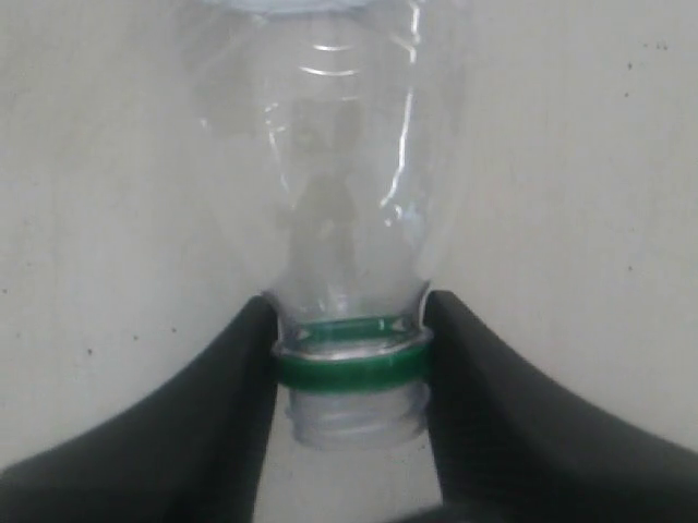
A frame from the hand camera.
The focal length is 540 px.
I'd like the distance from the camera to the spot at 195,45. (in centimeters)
Approximately 14.5 cm.
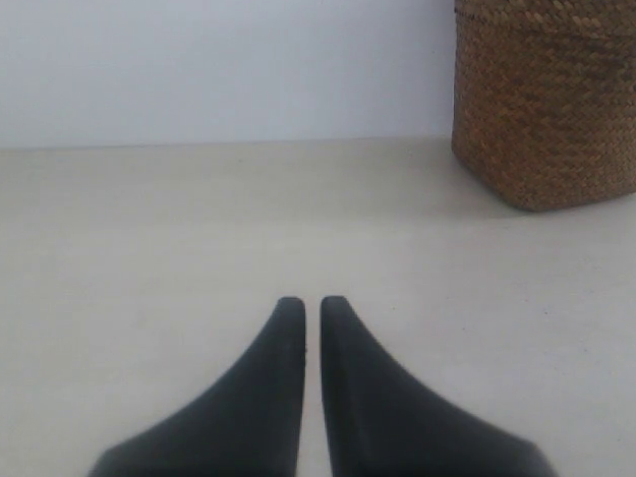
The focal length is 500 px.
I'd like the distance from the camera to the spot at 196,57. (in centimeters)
Approximately 60.4 cm.
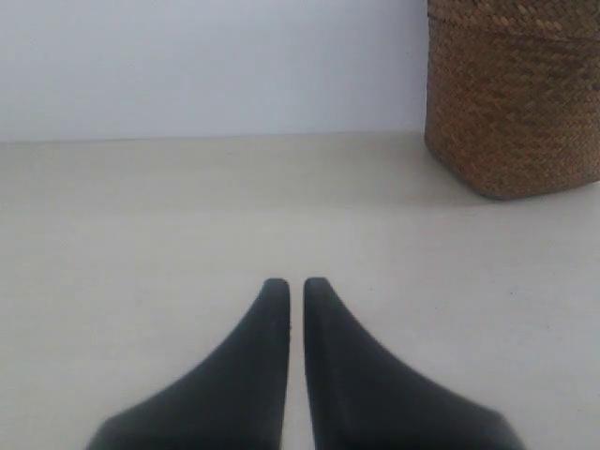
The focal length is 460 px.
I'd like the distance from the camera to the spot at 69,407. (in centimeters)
Approximately 30.6 cm.
